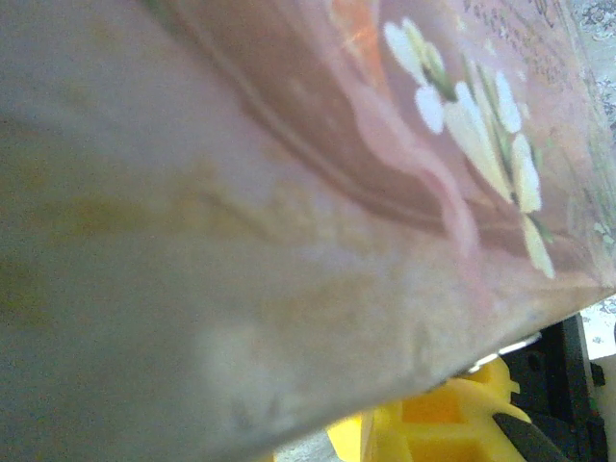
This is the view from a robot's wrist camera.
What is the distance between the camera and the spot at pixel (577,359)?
129 millimeters
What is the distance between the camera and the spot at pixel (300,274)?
46 millimeters
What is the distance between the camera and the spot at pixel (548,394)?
123 millimeters
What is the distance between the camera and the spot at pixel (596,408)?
130 millimeters
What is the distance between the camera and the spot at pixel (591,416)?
124 millimeters
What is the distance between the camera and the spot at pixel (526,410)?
117 millimeters
